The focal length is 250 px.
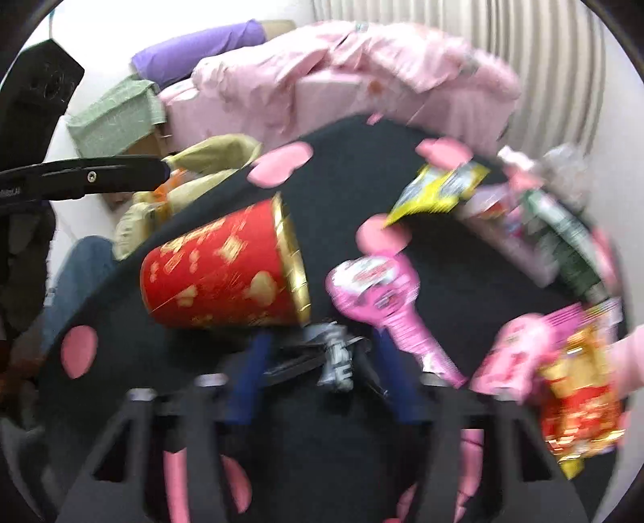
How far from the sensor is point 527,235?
0.523 ft

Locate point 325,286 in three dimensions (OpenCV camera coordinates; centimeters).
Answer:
(0.1, 1.0, 16.3)

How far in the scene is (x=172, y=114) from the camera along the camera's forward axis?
1.08 meters

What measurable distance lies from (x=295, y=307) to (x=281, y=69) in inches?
24.17

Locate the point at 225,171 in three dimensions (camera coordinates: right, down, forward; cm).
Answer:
(-11.9, -12.1, 27.1)

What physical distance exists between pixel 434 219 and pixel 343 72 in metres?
0.45

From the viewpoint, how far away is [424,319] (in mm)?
146

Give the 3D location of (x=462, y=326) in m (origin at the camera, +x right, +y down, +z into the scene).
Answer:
(0.091, 0.036, 0.141)

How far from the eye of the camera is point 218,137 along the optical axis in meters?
0.38

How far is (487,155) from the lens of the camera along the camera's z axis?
288mm

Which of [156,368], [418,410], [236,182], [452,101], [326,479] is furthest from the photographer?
[452,101]

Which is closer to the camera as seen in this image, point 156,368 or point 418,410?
point 418,410

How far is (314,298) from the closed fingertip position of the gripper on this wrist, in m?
0.04

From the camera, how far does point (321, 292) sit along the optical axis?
160 mm

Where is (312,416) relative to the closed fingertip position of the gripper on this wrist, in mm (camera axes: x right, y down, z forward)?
(-7, 40, -15)

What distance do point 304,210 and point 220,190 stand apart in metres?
0.10

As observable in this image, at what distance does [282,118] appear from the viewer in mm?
542

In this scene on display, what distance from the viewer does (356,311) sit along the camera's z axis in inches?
5.26

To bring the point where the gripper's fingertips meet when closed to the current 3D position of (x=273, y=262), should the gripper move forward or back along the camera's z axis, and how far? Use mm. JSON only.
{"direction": "back", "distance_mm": 31}

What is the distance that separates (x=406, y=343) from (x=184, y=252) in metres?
0.12

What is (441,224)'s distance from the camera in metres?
0.20

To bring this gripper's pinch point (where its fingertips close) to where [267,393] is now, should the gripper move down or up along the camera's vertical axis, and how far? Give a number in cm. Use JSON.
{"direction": "down", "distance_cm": 3.1}

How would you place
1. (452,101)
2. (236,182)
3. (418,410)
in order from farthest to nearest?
1. (452,101)
2. (236,182)
3. (418,410)

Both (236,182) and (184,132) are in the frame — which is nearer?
(236,182)

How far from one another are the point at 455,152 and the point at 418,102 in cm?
13.8

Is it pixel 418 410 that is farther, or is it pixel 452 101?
pixel 452 101
